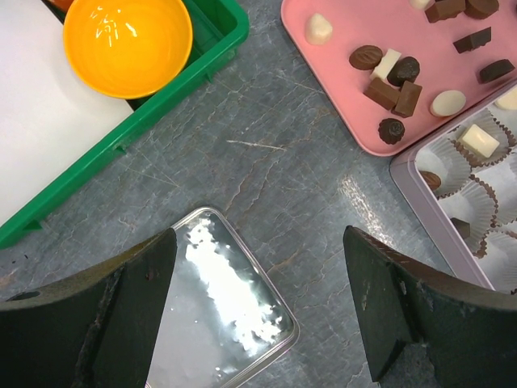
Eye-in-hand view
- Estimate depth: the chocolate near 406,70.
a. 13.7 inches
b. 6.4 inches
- a.
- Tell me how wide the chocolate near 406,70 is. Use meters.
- 0.027 meters
